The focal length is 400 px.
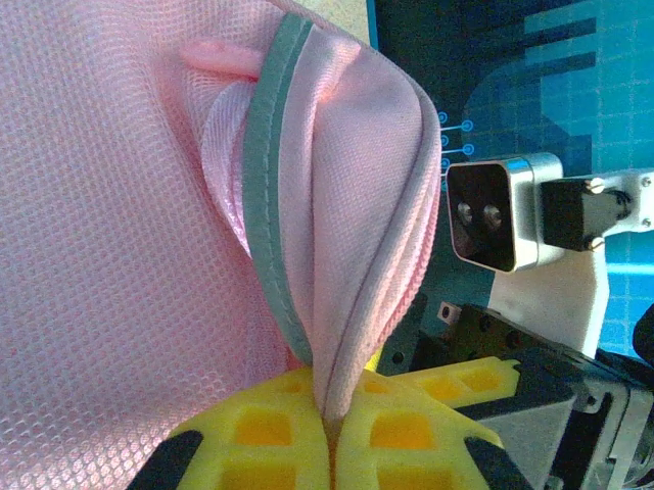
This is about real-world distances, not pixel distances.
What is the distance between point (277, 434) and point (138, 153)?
104 mm

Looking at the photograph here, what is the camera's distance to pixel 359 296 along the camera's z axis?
7.6 centimetres

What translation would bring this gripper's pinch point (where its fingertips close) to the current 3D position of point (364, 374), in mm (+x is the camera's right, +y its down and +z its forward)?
(7, -7, -9)

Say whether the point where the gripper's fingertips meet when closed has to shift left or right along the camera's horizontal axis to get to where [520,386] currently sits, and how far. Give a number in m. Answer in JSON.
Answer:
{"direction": "right", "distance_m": 0.047}

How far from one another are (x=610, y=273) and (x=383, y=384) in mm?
616

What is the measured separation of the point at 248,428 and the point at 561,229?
0.404ft

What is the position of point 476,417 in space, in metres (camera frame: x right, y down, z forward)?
(0.034, 0.039, 0.089)

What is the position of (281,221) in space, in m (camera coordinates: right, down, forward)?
(-0.010, -0.005, 0.092)

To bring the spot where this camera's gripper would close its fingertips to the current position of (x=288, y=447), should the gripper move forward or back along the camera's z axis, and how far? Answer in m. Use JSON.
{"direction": "back", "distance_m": 0.033}

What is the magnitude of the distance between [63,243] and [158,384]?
0.050 m

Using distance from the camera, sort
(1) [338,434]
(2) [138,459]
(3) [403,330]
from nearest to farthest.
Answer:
(1) [338,434], (2) [138,459], (3) [403,330]

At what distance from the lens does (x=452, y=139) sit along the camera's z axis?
0.644m

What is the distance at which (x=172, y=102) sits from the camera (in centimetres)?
13.9

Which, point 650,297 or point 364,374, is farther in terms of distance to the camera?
point 650,297

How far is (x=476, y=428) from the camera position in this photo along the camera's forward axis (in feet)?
0.211

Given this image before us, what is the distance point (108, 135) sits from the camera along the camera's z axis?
12.9 centimetres

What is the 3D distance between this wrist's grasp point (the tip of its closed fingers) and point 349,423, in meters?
0.027

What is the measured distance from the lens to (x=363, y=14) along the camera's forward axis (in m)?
0.596

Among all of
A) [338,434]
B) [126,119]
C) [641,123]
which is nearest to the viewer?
[338,434]

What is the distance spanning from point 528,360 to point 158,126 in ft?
0.453

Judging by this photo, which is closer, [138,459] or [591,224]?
[138,459]

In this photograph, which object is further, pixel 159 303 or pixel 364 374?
pixel 159 303

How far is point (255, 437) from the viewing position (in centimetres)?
6.6

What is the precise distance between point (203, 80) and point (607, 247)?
60.7 cm

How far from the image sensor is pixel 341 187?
0.088 m

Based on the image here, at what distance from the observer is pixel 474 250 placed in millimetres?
168

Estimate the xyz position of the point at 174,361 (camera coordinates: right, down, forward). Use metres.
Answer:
(-0.045, 0.035, 0.118)
